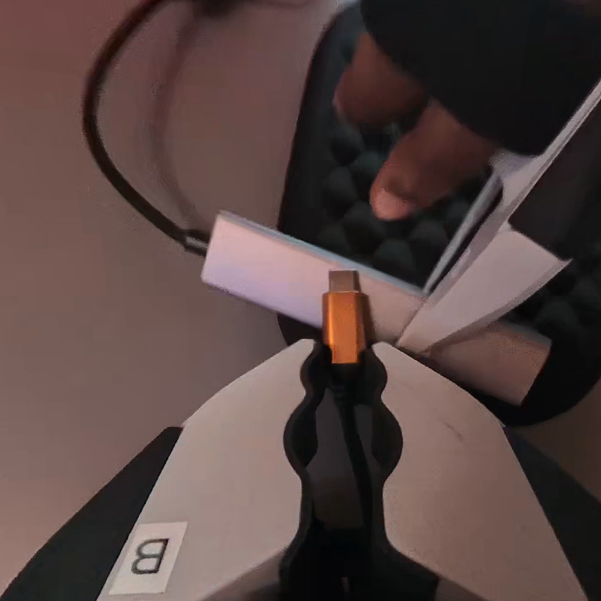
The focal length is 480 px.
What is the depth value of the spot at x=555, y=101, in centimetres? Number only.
8.5
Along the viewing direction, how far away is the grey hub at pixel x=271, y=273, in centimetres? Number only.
14.7
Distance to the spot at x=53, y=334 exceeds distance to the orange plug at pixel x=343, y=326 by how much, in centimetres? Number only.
3.0
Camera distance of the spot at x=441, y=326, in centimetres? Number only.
11.9
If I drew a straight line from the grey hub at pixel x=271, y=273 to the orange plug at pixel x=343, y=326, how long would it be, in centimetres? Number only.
2.9
